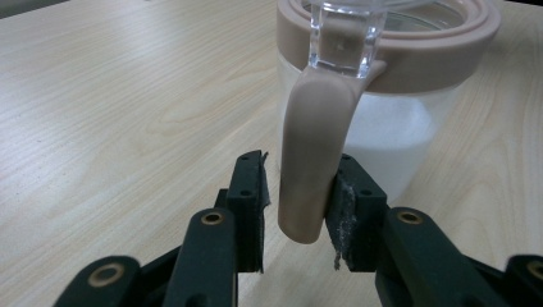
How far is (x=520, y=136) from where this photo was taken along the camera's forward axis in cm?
18.7

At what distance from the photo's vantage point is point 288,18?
9.7cm

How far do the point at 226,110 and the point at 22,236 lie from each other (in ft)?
0.448

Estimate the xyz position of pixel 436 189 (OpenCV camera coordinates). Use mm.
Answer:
(94, 21, 156)

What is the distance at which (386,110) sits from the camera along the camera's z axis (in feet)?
0.330

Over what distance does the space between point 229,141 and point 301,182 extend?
10.4cm

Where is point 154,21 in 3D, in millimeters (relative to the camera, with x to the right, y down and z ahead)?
(-141, -161, 336)

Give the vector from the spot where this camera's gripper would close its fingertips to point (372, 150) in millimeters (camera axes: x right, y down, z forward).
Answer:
(31, -8, 2)

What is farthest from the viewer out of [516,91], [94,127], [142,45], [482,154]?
[142,45]

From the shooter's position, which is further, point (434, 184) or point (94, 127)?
point (94, 127)

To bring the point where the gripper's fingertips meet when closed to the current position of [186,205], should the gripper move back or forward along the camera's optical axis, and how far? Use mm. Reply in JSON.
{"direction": "forward", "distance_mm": 38}

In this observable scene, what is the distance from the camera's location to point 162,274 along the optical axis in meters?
0.063

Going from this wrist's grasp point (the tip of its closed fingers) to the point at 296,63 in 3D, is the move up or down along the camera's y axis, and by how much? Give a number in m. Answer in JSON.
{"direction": "up", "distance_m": 0.039}

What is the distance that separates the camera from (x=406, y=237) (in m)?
0.061

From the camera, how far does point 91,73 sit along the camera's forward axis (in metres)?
0.248

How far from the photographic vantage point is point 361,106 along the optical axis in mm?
101

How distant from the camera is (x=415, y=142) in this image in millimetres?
116

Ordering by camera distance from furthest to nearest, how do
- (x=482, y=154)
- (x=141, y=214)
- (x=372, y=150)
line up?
(x=482, y=154)
(x=141, y=214)
(x=372, y=150)

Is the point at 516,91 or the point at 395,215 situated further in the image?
the point at 516,91

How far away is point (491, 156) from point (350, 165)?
0.476 feet

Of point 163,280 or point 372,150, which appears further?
point 372,150

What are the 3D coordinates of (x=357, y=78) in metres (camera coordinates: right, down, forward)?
(0.024, -0.020, 0.075)

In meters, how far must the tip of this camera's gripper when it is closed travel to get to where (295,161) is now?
0.028

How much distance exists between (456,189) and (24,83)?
1.108 feet

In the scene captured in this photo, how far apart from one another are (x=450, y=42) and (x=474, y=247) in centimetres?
10.5

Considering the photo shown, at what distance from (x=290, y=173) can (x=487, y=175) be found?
143 mm

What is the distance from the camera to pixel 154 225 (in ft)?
0.465
